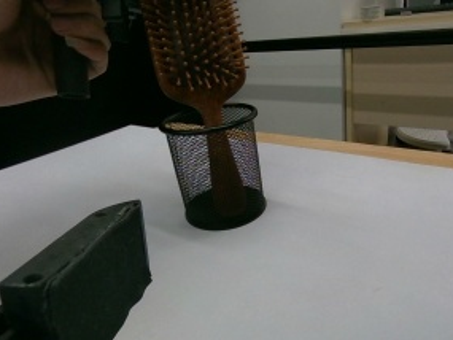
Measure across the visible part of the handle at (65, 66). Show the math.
Physical size ≈ 2.3 cm
Opposite edges: (54, 68), (85, 65)
Size in the image = √((85 − 54)² + (68 − 65)²) = 31 px
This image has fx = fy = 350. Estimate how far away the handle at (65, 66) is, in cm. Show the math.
Depth = focal length × physical size ÷ size in the image = 350 × 2.3 ÷ 31 = 26.0 cm
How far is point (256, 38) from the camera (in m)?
1.60
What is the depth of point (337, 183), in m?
0.39
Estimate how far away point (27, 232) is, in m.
0.35
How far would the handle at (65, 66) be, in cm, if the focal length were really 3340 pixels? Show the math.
Depth = focal length × physical size ÷ size in the image = 3340 × 2.3 ÷ 31 = 247.8 cm
